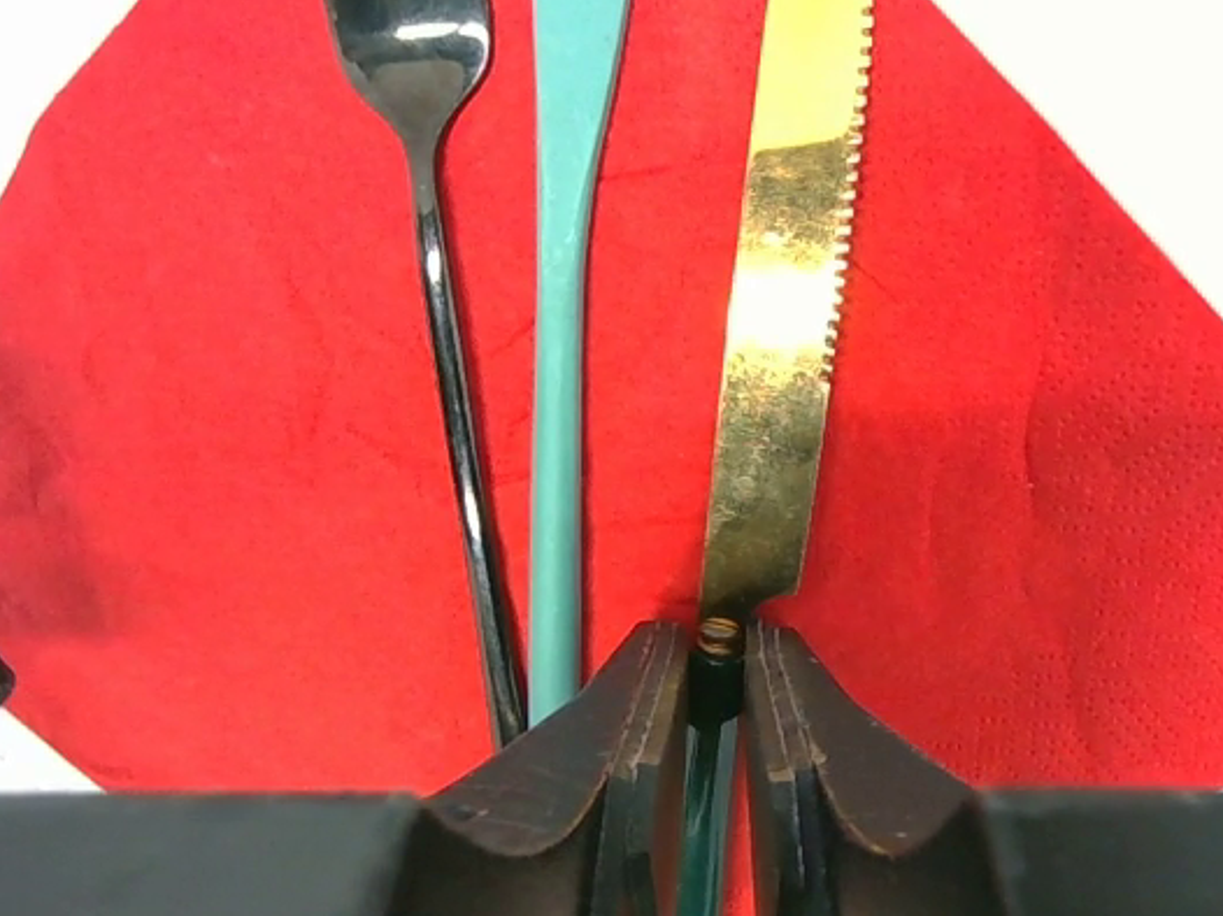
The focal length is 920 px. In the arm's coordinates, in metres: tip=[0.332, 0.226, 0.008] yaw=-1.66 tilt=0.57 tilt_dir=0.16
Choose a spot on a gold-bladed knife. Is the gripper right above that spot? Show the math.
Gold-bladed knife: pixel (819, 15)
Spot straight below the gripper: (700, 633)
Error right in the picture ≈ 0.016 m
Error up in the picture ≈ 0.091 m
Picture right, in the arm's axes = (cos(yaw), sin(yaw)) = (cos(-1.66), sin(-1.66)) = (-0.089, -0.996)
Picture up, in the arm's axes = (-sin(yaw), cos(yaw)) = (0.996, -0.089)
Move = error right × picture right + error up × picture up = 0.016 × (-0.089, -0.996) + 0.091 × (0.996, -0.089) = (0.089, -0.024) m
Target = tip + move = (0.332, 0.226) + (0.089, -0.024) = (0.421, 0.202) m
Length of the move = √(0.089² + (-0.024)²) = 0.092 m
Lined up (within 0.02 m)? 0.092 ≥ 0.02, so no
